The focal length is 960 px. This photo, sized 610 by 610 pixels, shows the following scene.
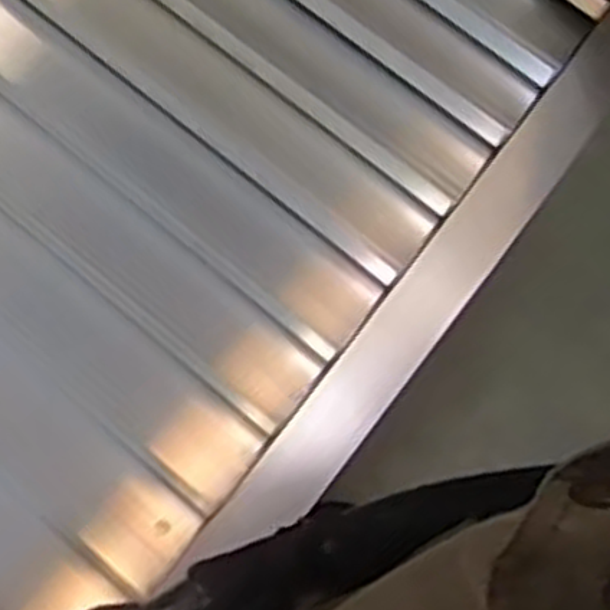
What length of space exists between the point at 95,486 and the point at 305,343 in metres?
0.198

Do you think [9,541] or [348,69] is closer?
[9,541]

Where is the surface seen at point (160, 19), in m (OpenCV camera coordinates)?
(-0.124, -0.249, 0.807)

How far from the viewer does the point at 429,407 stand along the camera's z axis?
1.712m

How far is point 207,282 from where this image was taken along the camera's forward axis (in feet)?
2.583

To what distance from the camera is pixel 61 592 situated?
0.730m

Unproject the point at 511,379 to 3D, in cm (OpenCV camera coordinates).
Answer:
(33.8, 11.6, 172.6)

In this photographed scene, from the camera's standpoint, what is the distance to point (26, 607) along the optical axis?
2.372ft

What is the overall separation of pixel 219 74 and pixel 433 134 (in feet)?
0.618

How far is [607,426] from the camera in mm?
1732

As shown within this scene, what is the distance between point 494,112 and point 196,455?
0.374 meters

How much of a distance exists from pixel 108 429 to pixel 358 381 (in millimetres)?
205

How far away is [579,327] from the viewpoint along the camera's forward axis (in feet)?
5.598

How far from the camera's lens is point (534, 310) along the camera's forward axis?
5.587ft

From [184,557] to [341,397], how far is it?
0.176 m

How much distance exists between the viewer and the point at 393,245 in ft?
2.617

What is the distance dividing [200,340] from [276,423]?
86 millimetres

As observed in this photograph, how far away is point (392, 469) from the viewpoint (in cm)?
165.0

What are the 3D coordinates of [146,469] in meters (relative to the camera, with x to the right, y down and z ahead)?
(-0.123, 0.125, 0.751)
